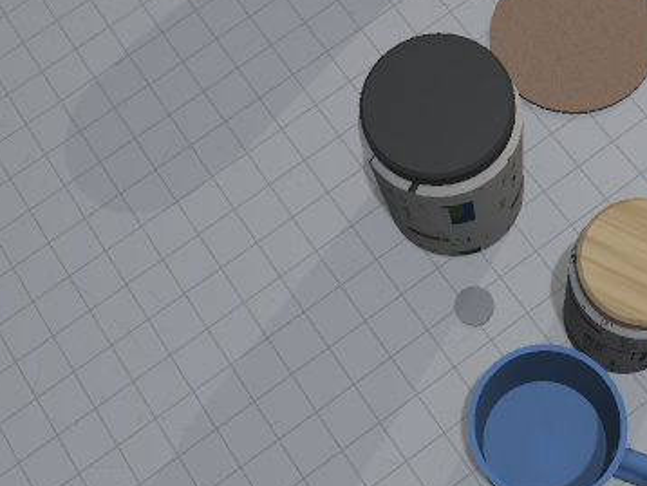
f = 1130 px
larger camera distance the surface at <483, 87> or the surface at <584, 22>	surface at <584, 22>
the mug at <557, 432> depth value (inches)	23.9
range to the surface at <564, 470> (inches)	23.7
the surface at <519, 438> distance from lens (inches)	24.0
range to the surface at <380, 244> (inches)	25.7
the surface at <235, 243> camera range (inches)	26.4
